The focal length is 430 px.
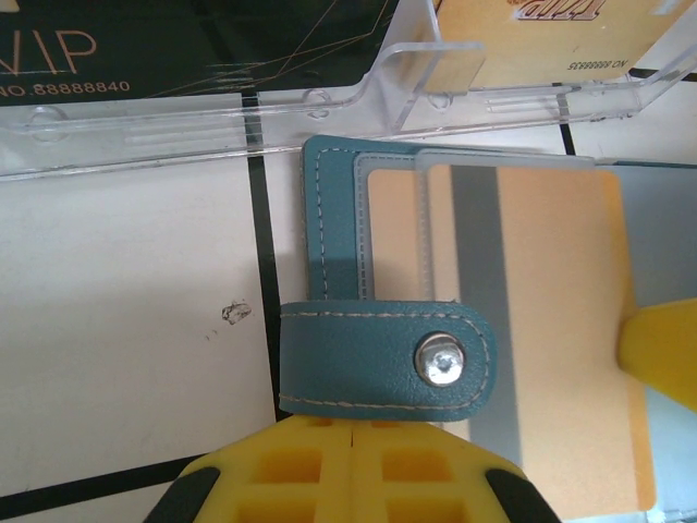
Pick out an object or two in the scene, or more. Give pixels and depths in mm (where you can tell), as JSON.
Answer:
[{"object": "metal snap stud", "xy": [441, 357], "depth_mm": 71}, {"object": "black card", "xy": [163, 44], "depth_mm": 84}, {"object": "gold card", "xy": [545, 44], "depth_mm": 118}, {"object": "open card holder", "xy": [332, 218], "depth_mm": 101}, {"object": "clear plastic box", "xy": [218, 109]}]

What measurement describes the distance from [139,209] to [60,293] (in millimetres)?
23

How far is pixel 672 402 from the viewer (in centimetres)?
11.5

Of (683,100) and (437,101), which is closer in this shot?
(437,101)

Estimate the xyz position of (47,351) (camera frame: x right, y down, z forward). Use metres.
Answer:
(-0.059, 0.017, 0.084)

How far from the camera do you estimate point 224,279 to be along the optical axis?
97 mm

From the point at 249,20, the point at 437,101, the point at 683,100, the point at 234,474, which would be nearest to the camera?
the point at 234,474

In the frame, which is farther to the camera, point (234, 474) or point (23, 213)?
point (23, 213)

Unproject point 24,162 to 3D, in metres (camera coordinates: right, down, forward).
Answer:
(-0.067, -0.021, 0.089)

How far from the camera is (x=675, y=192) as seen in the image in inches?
5.12

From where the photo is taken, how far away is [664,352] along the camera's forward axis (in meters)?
0.10

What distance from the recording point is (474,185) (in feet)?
0.36

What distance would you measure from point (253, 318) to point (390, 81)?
7.2 centimetres

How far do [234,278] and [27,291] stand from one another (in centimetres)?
4.0

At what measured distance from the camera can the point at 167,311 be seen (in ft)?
0.30

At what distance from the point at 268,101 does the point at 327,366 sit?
69 millimetres

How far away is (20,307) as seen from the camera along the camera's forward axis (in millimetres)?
84

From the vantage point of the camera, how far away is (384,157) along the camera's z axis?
0.11 metres
